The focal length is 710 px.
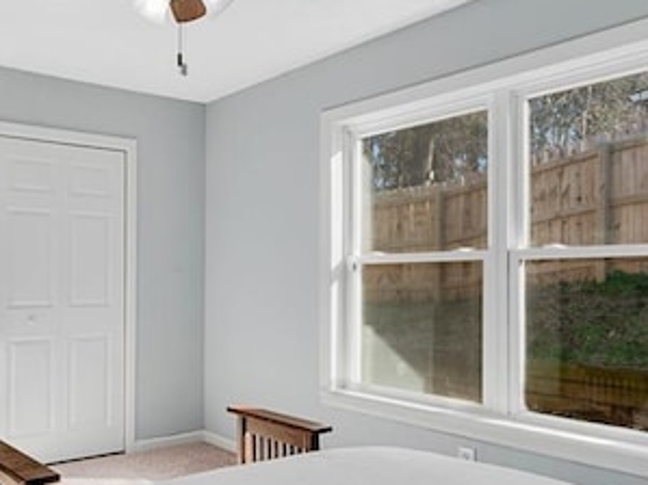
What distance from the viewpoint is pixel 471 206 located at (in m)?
3.50

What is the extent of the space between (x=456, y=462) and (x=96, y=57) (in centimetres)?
287

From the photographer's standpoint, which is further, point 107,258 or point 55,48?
point 107,258

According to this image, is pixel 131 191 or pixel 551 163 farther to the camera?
pixel 131 191

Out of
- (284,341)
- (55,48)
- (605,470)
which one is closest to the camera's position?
(605,470)

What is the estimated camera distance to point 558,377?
10.4 feet

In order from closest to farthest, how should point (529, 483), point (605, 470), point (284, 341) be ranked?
point (529, 483) < point (605, 470) < point (284, 341)

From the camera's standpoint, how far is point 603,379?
9.97ft

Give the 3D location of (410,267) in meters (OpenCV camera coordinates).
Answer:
(0.42, 0.13, 3.78)

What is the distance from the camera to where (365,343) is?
13.1ft

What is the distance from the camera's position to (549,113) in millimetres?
3252

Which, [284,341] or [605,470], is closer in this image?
[605,470]

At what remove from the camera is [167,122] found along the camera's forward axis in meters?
4.71

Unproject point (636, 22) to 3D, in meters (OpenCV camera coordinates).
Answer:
(1.09, -0.79, 2.84)

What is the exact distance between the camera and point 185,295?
4.80 meters

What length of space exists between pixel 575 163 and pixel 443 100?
68 centimetres

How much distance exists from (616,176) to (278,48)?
1762 mm

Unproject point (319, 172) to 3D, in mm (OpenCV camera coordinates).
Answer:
(-46, -395, 4066)

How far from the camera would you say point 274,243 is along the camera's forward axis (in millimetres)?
4360

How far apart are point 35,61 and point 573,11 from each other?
2.71 meters

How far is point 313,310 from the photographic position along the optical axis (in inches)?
161

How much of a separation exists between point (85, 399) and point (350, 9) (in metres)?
2.78

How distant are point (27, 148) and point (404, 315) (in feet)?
7.76
